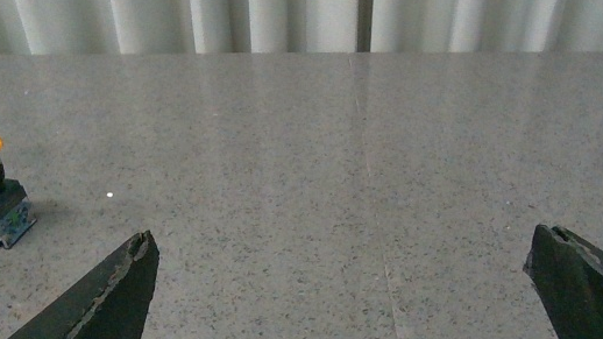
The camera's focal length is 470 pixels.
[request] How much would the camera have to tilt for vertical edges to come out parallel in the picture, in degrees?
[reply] about 34 degrees
